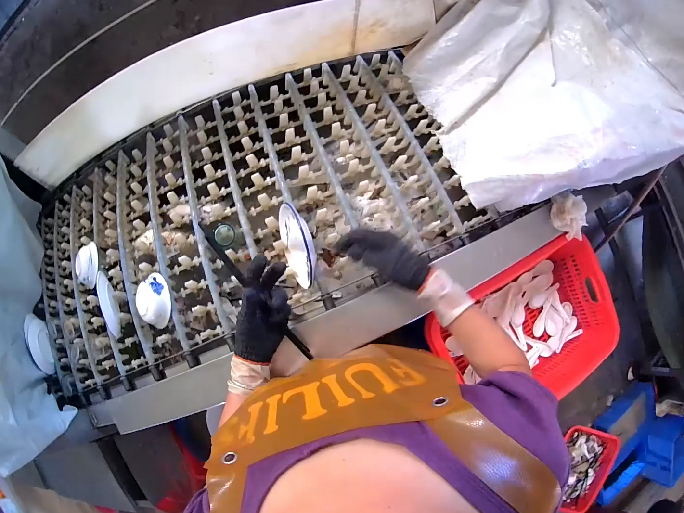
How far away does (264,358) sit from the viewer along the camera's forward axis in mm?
430

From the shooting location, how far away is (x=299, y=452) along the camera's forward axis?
0.584 ft

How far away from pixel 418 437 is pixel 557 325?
0.79 metres

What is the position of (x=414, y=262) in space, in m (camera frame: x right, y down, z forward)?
(0.099, 0.008, 0.393)

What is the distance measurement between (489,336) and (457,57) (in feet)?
2.17

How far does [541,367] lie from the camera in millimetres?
654

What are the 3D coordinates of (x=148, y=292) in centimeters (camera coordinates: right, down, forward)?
(-39.2, 7.0, 49.9)

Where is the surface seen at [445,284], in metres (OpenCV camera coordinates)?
(0.144, 0.040, 0.398)

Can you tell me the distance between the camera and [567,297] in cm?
69.4

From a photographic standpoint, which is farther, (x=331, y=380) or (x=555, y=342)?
(x=555, y=342)

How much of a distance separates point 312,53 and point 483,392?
0.77 meters

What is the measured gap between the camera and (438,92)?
63.4 centimetres

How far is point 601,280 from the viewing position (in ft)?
1.84

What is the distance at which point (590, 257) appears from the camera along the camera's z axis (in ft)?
1.92

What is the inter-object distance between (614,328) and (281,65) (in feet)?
3.76

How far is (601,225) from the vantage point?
117.7 cm

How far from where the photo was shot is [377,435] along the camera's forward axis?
18.2 cm

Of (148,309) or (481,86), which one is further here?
(481,86)

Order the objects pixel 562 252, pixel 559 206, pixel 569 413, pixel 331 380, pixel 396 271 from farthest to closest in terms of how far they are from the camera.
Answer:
pixel 569 413
pixel 562 252
pixel 559 206
pixel 396 271
pixel 331 380

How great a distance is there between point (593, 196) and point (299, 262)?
0.97 metres

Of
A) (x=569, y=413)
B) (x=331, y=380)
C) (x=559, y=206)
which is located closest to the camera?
(x=331, y=380)

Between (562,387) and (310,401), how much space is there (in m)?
0.69

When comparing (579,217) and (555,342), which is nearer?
(579,217)
